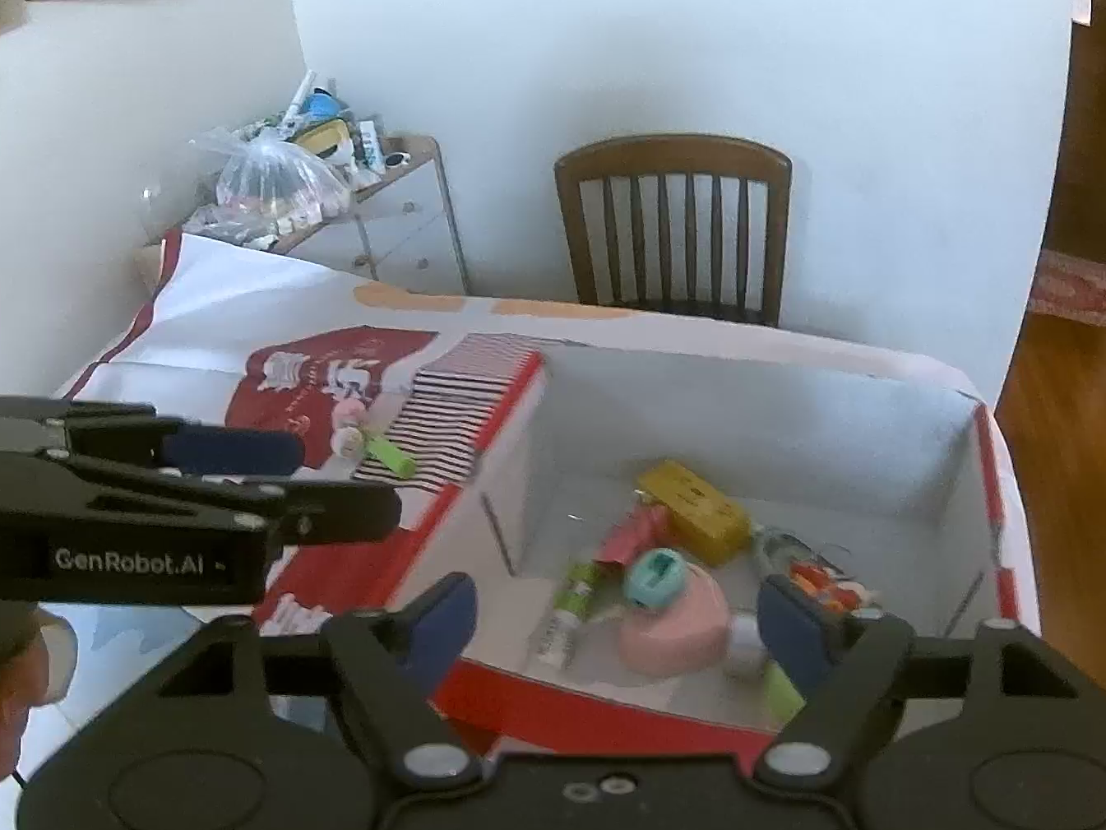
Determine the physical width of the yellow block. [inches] 1.5 inches
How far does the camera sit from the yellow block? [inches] 14.5 inches
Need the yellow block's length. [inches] 3.2 inches
